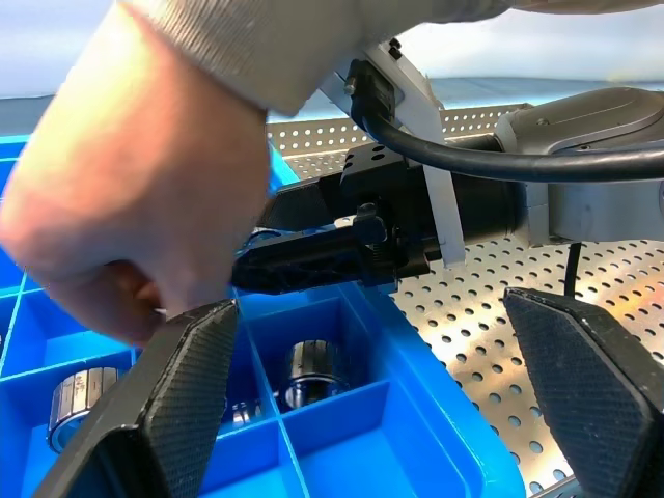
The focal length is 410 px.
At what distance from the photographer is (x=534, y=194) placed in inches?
6.00

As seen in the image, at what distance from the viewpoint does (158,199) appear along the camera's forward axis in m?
0.107

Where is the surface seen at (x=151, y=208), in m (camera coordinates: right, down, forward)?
(-0.047, -0.012, 0.108)

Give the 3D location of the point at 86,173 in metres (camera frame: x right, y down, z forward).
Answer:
(-0.060, -0.020, 0.101)

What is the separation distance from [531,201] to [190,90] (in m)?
0.125

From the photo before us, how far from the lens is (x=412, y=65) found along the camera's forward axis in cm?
13.7

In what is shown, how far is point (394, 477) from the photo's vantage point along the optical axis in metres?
0.189

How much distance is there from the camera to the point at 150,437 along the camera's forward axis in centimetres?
6.2

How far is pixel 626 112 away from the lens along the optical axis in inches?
5.61

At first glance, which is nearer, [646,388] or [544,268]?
[646,388]

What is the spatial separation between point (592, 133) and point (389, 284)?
0.303 ft

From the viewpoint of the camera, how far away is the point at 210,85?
0.333ft

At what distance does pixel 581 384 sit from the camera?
0.074 m

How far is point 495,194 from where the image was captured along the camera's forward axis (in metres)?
0.160

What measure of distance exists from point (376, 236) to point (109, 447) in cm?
11.5

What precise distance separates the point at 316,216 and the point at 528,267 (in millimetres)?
249

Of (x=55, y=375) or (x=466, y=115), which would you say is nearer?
(x=55, y=375)

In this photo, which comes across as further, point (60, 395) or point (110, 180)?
point (60, 395)

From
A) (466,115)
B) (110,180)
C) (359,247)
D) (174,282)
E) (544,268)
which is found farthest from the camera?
(466,115)

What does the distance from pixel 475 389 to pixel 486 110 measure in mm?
544

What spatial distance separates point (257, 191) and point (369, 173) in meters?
0.049

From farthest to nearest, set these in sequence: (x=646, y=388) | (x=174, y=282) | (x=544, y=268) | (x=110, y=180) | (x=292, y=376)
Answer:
(x=544, y=268)
(x=292, y=376)
(x=174, y=282)
(x=110, y=180)
(x=646, y=388)

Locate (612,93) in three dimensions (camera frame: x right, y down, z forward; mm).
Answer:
(107, -61, 153)
